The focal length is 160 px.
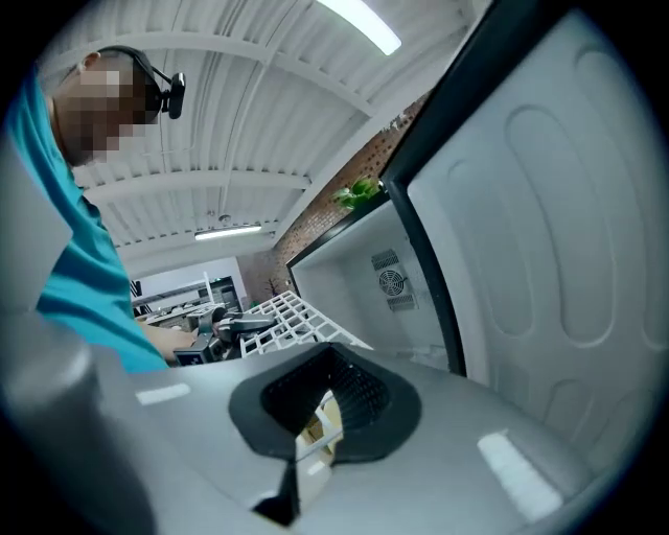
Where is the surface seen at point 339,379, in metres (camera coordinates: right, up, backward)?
(0.003, -0.076, -0.091)

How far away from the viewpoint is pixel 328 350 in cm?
9.6

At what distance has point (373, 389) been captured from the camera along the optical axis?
0.211ft

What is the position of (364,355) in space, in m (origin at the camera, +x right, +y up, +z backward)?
(0.018, -0.054, -0.086)

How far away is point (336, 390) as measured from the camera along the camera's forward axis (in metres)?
0.10

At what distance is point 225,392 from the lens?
4.5 cm

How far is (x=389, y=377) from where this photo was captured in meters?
0.06

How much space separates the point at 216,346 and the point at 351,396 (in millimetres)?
235

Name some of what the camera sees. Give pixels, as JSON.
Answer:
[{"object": "shelf", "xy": [286, 320]}]

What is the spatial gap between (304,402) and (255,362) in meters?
0.04

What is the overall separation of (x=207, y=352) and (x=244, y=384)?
0.676ft

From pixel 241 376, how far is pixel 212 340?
0.697 feet

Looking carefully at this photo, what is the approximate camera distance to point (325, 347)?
96 mm

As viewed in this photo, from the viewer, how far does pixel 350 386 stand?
8.0 cm

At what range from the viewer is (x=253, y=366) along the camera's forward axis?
6.7 cm
